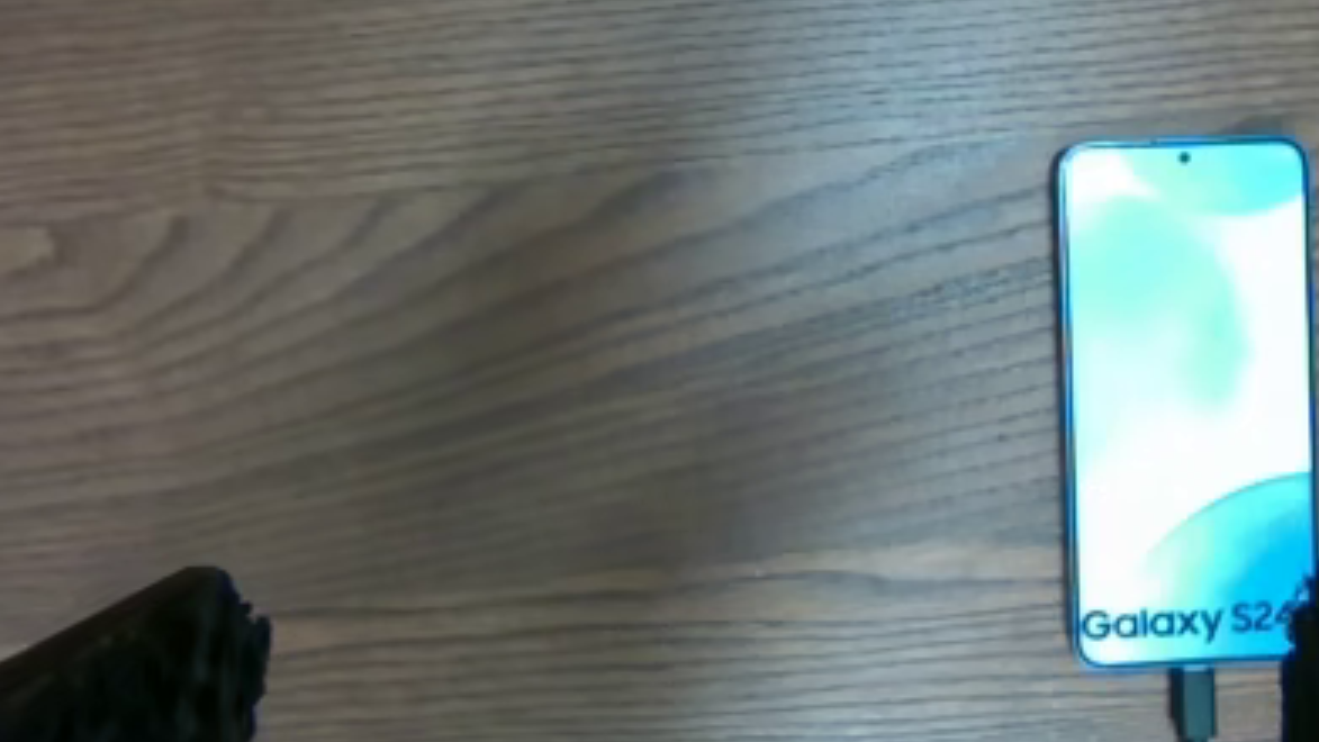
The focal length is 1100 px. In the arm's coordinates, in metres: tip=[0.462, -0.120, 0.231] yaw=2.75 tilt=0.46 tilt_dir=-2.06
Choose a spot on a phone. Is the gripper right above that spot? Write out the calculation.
Phone: at (1182, 210)
Going straight down, the gripper lands at: (743, 359)
Gap right in the image ≈ 0.130 m
Gap up in the image ≈ 0.045 m
Image right, in the arm's axes = (cos(yaw), sin(yaw)) = (cos(2.75), sin(2.75)) = (-0.924, 0.382)
Image up, in the arm's axes = (-sin(yaw), cos(yaw)) = (-0.382, -0.924)
Move = gap right × image right + gap up × image up = 0.130 × (-0.924, 0.382) + 0.045 × (-0.382, -0.924) = (-0.137, 0.008) m
Goal = tip + move = (0.462, -0.120) + (-0.137, 0.008) = (0.325, -0.112) m
Distance to move = √((-0.137)² + 0.008²) = 0.137 m
Lined up (within 0.02 m)? 0.137 ≥ 0.02, so no
